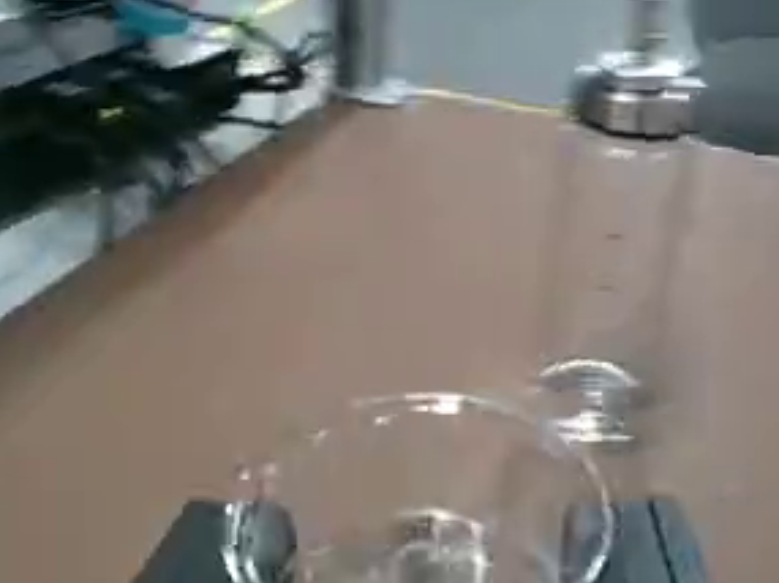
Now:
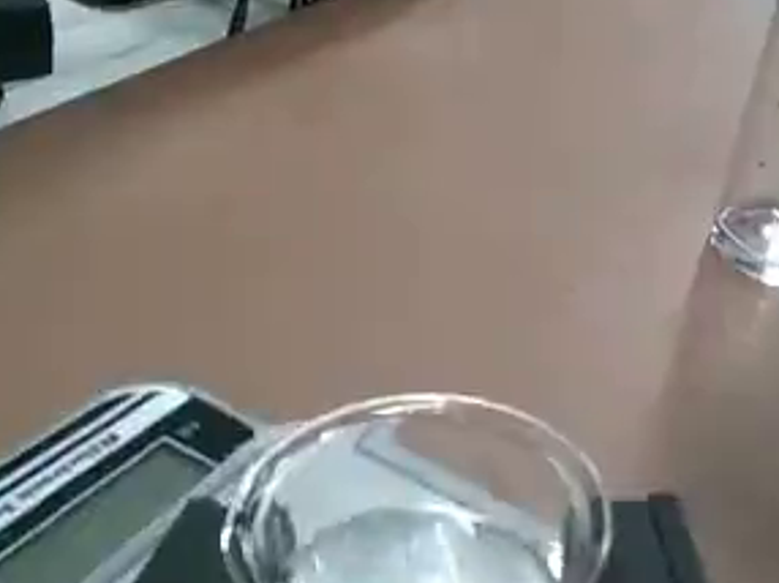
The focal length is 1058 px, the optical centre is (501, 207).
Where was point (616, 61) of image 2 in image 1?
[449, 221]
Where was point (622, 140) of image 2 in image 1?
[454, 308]
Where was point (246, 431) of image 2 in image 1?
out of view
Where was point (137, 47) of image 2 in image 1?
[18, 271]
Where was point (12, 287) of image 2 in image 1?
out of view
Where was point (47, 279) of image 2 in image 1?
out of view
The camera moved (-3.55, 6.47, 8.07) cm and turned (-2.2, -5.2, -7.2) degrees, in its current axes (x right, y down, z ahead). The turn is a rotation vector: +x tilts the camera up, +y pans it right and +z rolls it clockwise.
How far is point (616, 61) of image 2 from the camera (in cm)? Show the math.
Match in image 1: (449, 221)
Lens distortion: small
Without the rotation = (449, 221) rotated by (2.2, 5.2, 7.2) degrees = (546, 180)
Parallax in y = 180 - 61 = 119 px
Pixels from centre = 180 - 207 = -27 px
Depth = (focal length * move down - pixels from centre * move ahead) / parallax = (1058 * 6.47 - (-27) * 8.07) / 119 = (6845.26 - (-217.89)) / 119 = 7063.15 / 119 = 59.4 cm
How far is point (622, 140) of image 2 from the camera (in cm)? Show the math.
Match in image 1: (454, 308)
Lens distortion: small
Without the rotation = (454, 308) rotated by (2.2, 5.2, 7.2) degrees = (540, 267)
Parallax in y = 267 - 140 = 127 px
Pixels from centre = 267 - 207 = 60 px
Depth = (focal length * move down - pixels from centre * move ahead) / parallax = (1058 * 6.47 - 60 * 8.07) / 127 = (6845.26 - 484.2) / 127 = 6361.06 / 127 = 50.1 cm
